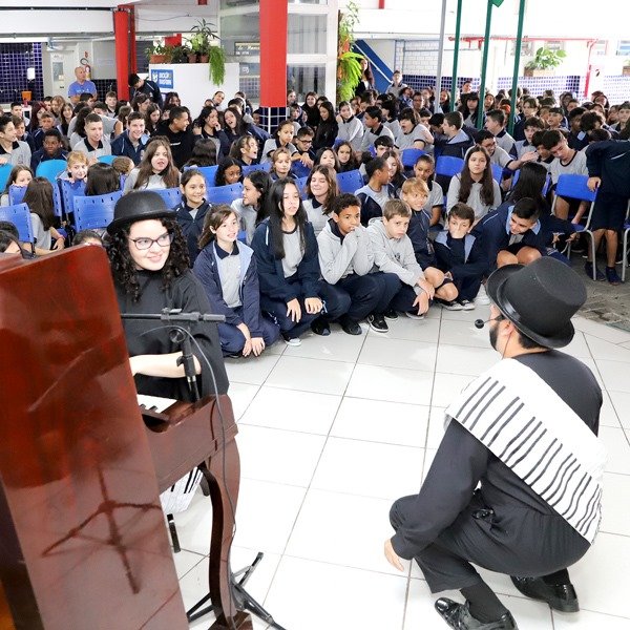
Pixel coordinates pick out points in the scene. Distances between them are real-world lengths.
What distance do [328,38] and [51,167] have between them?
687 centimetres

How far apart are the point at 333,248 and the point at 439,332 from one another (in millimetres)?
1025

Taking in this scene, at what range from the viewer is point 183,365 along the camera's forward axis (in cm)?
230

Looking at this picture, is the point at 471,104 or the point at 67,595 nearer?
the point at 67,595

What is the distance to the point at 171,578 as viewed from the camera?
6.48 ft

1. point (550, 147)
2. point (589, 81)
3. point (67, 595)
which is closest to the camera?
point (67, 595)

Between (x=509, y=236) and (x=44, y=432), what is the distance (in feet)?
16.7

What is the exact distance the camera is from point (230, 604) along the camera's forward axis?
2.46m

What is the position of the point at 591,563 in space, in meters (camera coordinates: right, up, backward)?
(1.14, -1.02, -2.96)

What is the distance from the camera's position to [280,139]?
26.9ft

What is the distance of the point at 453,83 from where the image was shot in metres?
11.3

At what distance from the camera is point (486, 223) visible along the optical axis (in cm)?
582

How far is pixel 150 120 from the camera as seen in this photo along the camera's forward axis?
9.58 m

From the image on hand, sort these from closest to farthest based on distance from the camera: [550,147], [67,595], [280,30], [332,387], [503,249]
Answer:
[67,595] → [332,387] → [503,249] → [550,147] → [280,30]

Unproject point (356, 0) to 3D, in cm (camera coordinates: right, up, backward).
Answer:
(92, 697, -1595)

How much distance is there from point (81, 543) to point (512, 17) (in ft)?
62.8

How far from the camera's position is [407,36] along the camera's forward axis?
731 inches

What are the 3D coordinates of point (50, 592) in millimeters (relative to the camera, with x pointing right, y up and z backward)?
(-567, -596, -1543)

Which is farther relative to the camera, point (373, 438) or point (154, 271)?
point (373, 438)

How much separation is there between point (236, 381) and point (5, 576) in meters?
3.01

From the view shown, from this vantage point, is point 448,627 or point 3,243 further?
point 3,243

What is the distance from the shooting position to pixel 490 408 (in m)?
2.17

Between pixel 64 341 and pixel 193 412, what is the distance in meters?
0.58
